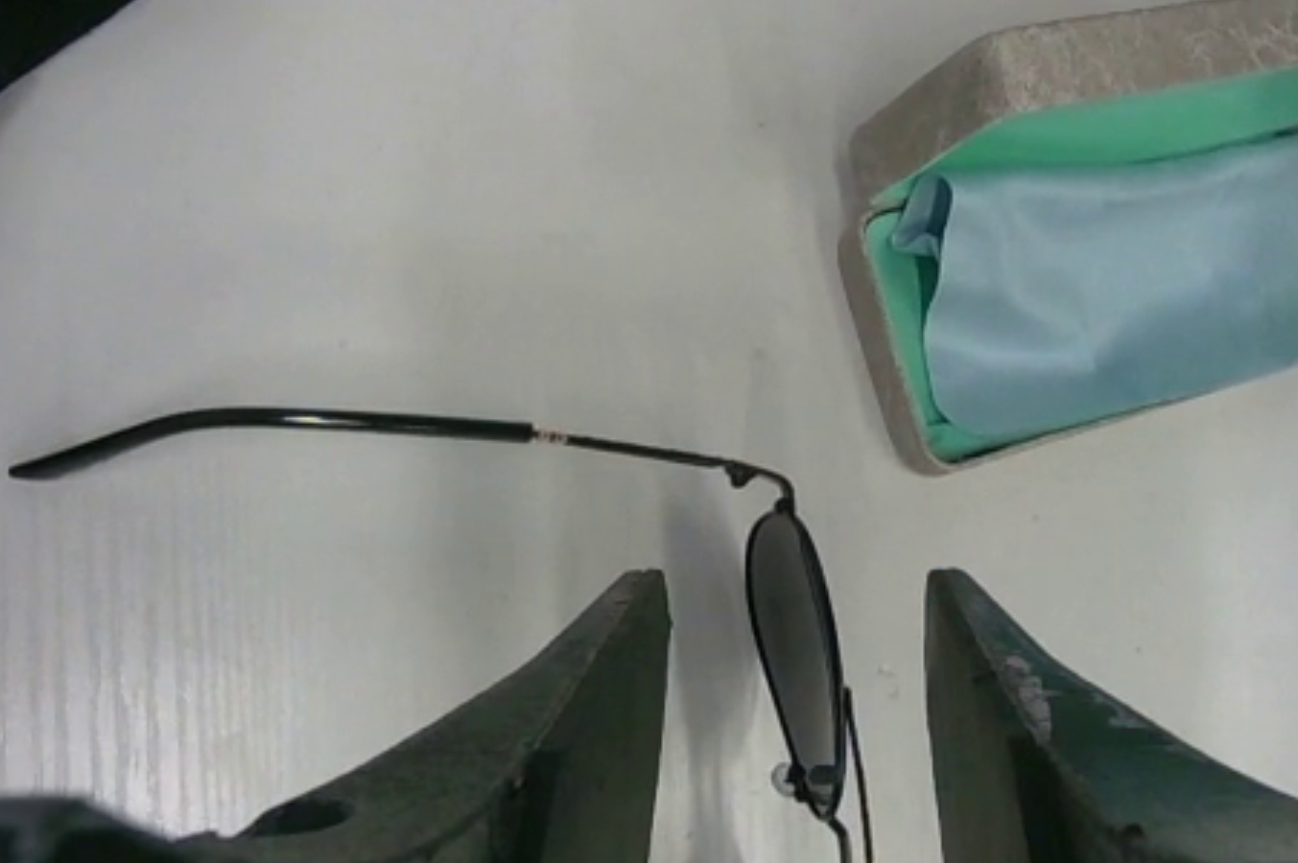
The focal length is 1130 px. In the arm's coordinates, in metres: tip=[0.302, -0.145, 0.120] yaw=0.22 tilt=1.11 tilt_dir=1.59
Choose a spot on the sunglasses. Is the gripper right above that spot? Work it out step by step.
Sunglasses: at (798, 625)
Where the gripper would land: (617, 623)
Error right in the picture ~ 0.028 m
Error up in the picture ~ -0.001 m
Picture right, in the arm's axes = (cos(yaw), sin(yaw)) = (cos(0.22), sin(0.22)) = (0.976, 0.218)
Picture up, in the arm's axes = (-sin(yaw), cos(yaw)) = (-0.218, 0.976)
Move = error right * picture right + error up * picture up = 0.028 * (0.976, 0.218) + (-0.001) * (-0.218, 0.976) = (0.028, 0.005) m
Target = tip + move = (0.302, -0.145) + (0.028, 0.005) = (0.330, -0.140) m
Distance to move = sqrt(0.028**2 + 0.005**2) = 0.028 m
Lined up (within 0.02 m)? 0.028 >= 0.02, so no
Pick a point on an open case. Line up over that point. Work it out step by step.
Open case: at (1138, 280)
Where the gripper would land: (617, 623)
Error right in the picture ~ 0.135 m
Error up in the picture ~ 0.091 m
Picture right, in the arm's axes = (cos(yaw), sin(yaw)) = (cos(0.22), sin(0.22)) = (0.976, 0.218)
Picture up, in the arm's axes = (-sin(yaw), cos(yaw)) = (-0.218, 0.976)
Move = error right * picture right + error up * picture up = 0.135 * (0.976, 0.218) + 0.091 * (-0.218, 0.976) = (0.112, 0.118) m
Target = tip + move = (0.302, -0.145) + (0.112, 0.118) = (0.414, -0.027) m
Distance to move = sqrt(0.112**2 + 0.118**2) = 0.163 m
Already lined up (within 0.02 m)? 0.163 >= 0.02, so no
